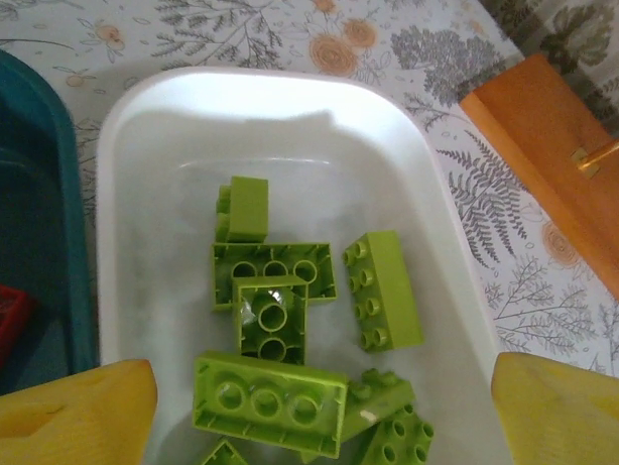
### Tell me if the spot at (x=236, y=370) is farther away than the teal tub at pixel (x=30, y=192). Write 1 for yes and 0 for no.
0

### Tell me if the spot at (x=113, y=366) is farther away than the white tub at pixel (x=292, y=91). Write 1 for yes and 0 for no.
0

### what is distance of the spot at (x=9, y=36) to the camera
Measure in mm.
about 226 millimetres

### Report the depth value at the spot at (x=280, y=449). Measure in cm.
about 19.2 centimetres

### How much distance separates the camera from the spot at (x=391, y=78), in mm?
about 319 millimetres

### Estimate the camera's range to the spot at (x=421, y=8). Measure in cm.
about 36.8 centimetres

